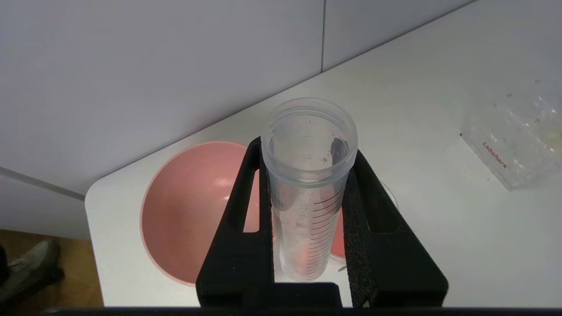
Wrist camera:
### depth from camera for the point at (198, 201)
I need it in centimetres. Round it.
Around 35 cm.

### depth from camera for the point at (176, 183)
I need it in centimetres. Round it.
Around 33 cm.

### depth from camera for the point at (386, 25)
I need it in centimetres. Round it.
Around 41 cm.

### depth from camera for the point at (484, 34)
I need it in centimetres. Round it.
Around 42 cm.

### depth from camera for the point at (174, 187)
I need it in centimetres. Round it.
Around 33 cm.

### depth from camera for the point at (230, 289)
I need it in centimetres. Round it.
Around 6 cm.

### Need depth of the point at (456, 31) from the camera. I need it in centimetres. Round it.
About 43 cm from the camera.

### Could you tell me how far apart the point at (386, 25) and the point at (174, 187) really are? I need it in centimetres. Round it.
Best guess: 36 cm.

